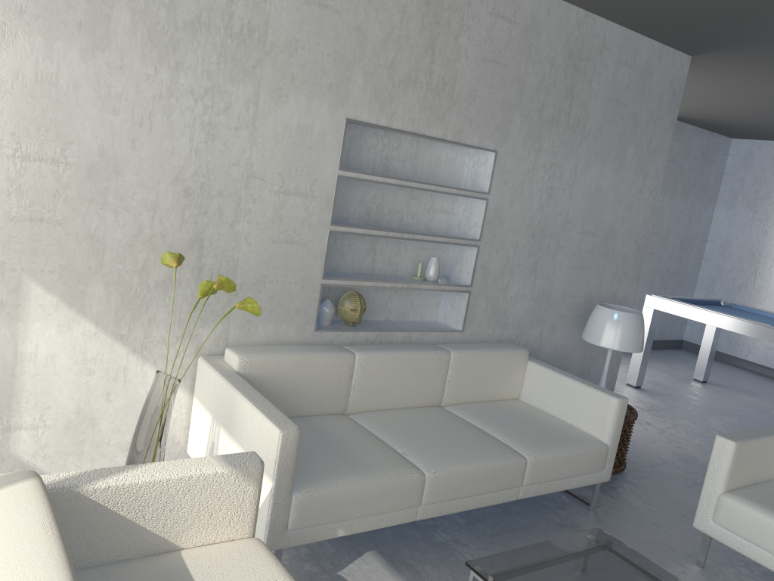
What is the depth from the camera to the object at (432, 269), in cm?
360.3
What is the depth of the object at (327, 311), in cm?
329.3
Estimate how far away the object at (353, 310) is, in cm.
335.4
